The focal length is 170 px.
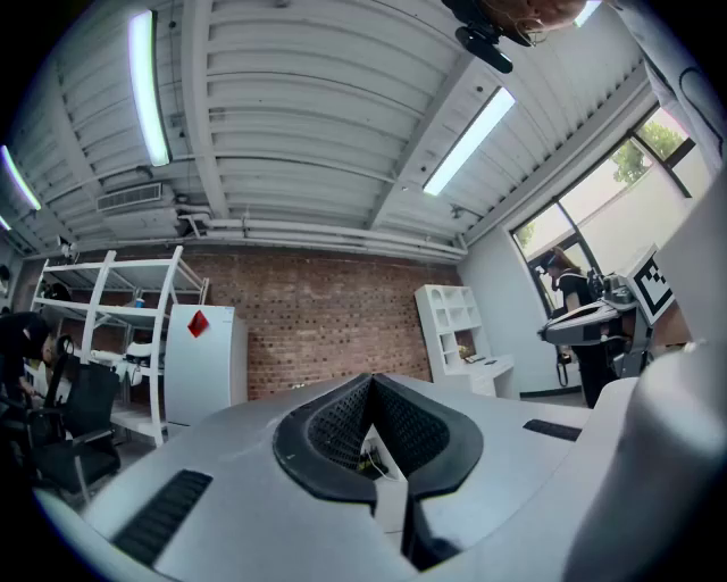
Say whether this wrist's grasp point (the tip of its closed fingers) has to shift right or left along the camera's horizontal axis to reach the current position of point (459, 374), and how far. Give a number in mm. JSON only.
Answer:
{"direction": "right", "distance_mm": 958}

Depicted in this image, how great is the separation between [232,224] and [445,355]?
285.4 cm

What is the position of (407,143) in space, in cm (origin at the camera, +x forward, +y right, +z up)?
(141.5, 38.1, 147.2)

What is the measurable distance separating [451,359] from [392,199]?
2076mm

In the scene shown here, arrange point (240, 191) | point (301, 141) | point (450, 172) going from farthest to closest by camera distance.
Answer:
point (240, 191) → point (450, 172) → point (301, 141)

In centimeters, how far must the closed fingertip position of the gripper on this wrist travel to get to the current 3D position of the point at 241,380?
165.3

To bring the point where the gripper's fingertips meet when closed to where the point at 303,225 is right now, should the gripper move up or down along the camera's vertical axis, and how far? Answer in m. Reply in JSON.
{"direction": "up", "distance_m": 0.756}

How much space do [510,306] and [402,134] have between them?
2.644 meters

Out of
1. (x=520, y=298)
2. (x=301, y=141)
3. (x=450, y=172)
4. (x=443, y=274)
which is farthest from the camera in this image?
(x=443, y=274)

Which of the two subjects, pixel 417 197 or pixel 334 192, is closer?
pixel 334 192

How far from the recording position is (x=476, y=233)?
269.0 cm

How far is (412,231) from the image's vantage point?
2717 millimetres

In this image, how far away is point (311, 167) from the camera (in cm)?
152.3

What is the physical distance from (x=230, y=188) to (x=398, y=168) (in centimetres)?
188.6

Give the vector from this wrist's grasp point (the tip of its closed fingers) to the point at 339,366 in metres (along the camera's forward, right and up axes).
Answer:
(1.625, -0.334, -0.777)

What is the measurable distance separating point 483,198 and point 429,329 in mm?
2111

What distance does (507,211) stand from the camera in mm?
2125

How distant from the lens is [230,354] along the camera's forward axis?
935 millimetres

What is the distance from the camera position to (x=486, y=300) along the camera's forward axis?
2528 millimetres

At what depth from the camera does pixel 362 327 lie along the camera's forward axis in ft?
6.630

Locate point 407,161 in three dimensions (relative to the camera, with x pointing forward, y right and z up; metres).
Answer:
(1.453, 0.371, 1.257)

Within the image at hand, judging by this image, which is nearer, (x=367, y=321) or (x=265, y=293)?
(x=265, y=293)

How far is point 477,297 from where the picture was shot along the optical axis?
8.825ft

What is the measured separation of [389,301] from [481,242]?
2.008m

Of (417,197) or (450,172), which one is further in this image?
(417,197)

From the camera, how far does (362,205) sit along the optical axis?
2110mm

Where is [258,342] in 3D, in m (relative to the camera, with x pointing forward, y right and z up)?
(1.528, -1.126, -0.545)
